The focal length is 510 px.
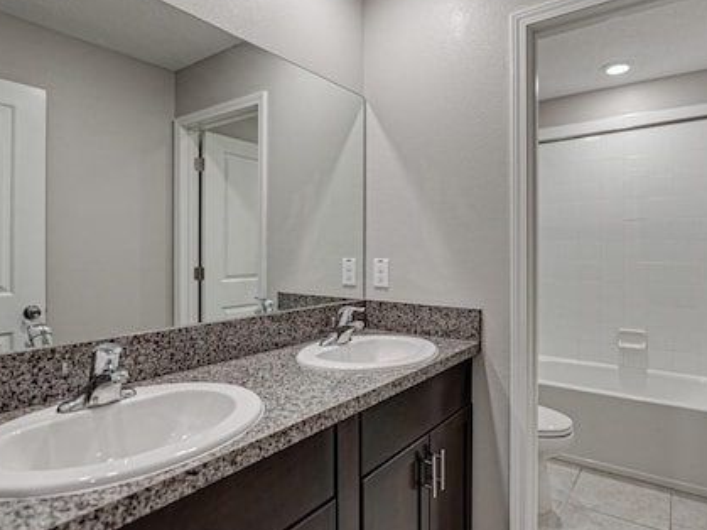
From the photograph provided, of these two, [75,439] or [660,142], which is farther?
[660,142]

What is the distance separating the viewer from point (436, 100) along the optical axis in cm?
191

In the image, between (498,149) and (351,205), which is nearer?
(498,149)

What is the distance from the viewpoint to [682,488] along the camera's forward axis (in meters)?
2.32

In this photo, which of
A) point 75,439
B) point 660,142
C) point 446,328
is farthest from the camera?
point 660,142

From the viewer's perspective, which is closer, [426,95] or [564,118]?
[426,95]

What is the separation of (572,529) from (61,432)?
197 cm

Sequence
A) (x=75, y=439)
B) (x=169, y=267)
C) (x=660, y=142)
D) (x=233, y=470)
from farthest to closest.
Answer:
(x=660, y=142) → (x=169, y=267) → (x=75, y=439) → (x=233, y=470)

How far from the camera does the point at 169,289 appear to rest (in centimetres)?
149

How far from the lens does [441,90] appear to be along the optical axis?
190cm

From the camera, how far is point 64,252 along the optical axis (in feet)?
4.21

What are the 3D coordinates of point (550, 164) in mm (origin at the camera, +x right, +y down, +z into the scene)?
(1366, -690, 3434)

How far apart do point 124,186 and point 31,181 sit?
23cm

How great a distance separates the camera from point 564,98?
3289 mm

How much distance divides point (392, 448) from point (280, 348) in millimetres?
580

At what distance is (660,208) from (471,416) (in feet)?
6.81

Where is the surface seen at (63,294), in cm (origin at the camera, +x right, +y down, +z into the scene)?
(-70, 7, 127)

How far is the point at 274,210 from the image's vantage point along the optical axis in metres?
1.88

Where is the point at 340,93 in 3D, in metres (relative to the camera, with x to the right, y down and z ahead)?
(-0.05, -0.69, 2.06)

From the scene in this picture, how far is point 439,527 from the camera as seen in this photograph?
1642 millimetres

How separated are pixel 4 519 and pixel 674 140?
11.3 feet

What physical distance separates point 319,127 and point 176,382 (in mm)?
1124

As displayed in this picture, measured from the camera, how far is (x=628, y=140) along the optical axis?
3106 mm
